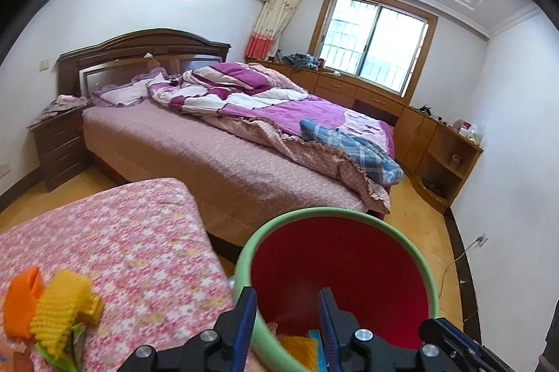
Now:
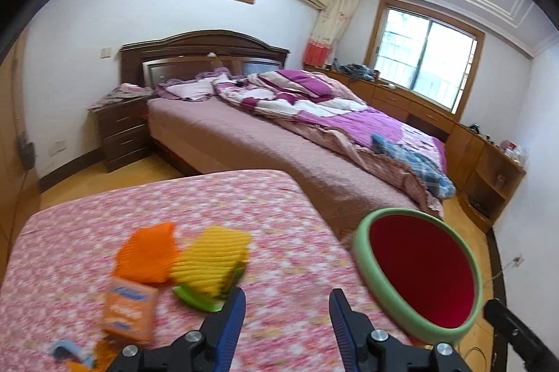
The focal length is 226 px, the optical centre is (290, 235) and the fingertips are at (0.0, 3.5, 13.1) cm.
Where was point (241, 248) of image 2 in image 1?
[75, 300]
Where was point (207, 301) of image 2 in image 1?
[60, 361]
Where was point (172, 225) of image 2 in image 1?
[38, 269]
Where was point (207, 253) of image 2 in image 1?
[52, 306]
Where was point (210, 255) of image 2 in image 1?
[54, 309]
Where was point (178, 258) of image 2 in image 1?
[36, 311]
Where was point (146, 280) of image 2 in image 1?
[20, 334]
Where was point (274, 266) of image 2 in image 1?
[130, 313]
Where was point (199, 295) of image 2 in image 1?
[50, 355]
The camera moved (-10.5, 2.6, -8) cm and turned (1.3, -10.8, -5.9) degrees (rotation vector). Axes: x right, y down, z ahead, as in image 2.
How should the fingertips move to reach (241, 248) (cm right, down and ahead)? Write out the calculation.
Same point in image 1: (75, 300)
Lens distortion: too large to triangulate
Depth by eye ≈ 22.2 cm
Right of the camera = (x − centre x) × depth ÷ focal length = (241 − 290) × 22.2 ÷ 226 = -4.8 cm
Down from the camera = (y − centre y) × depth ÷ focal length = (248 − 235) × 22.2 ÷ 226 = 1.3 cm
From the fingertips = (right, down, depth) − fingertips = (-4.8, 1.3, 22.2) − (0.0, 3.5, 13.1) = (-4.8, -2.2, 9.1) cm
Is that point where the fingertips would close? no
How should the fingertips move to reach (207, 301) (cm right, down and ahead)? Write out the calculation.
Same point in image 1: (60, 361)
Lens distortion: too large to triangulate
Depth by eye ≈ 19.8 cm
Right of the camera ≈ -7.8 cm
Down from the camera ≈ 6.2 cm
From the fingertips = (right, down, depth) − fingertips = (-7.8, 6.2, 19.8) − (0.0, 3.5, 13.1) = (-7.8, 2.7, 6.7) cm
Is that point where the fingertips would close? no
